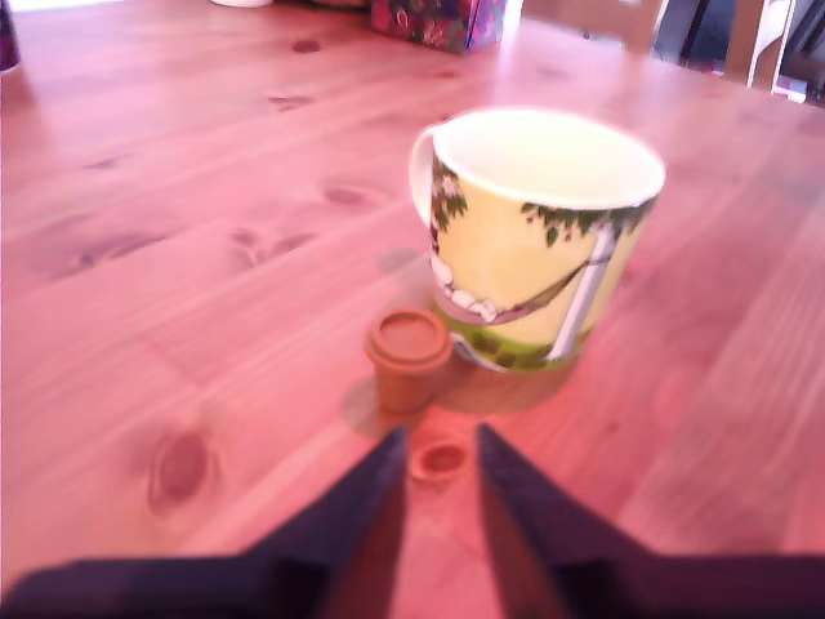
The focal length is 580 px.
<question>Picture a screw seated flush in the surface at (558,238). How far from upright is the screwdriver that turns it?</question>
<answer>89°</answer>
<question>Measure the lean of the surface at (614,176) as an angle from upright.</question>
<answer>13°</answer>
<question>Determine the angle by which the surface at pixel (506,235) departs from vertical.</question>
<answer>3°</answer>
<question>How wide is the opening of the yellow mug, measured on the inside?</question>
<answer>0.078 m</answer>
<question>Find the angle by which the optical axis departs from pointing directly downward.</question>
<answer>51°</answer>
